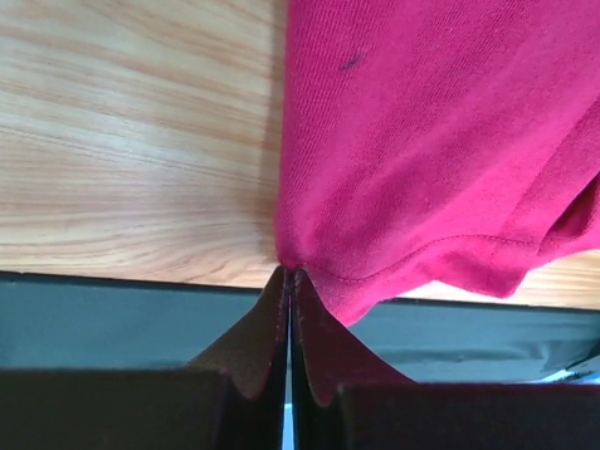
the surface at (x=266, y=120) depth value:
0.106 m.
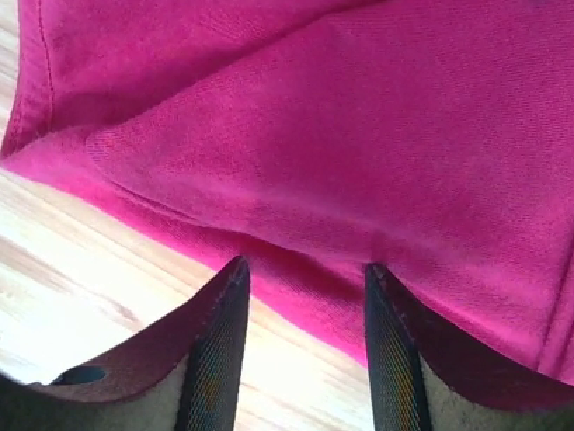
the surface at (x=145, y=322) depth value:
0.222 m.
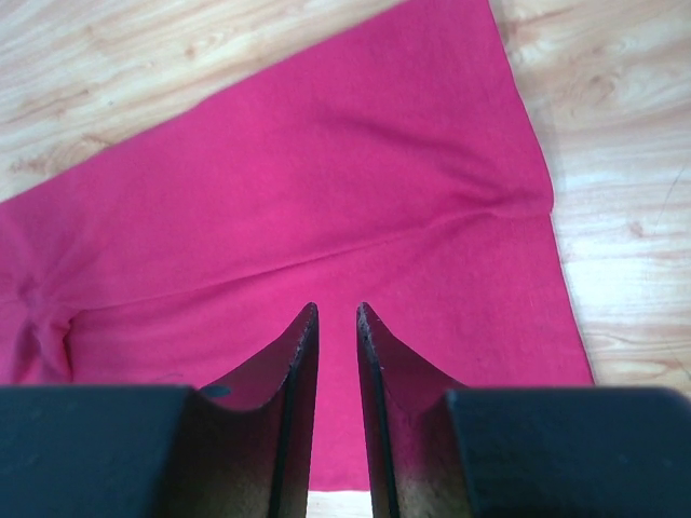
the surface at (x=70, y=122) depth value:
0.333 m.
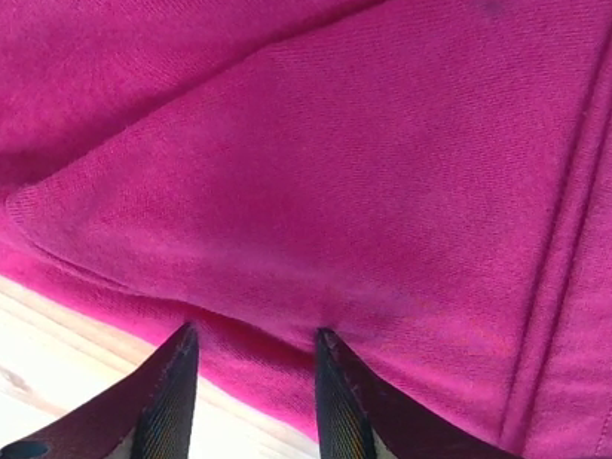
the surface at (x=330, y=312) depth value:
0.143 m.
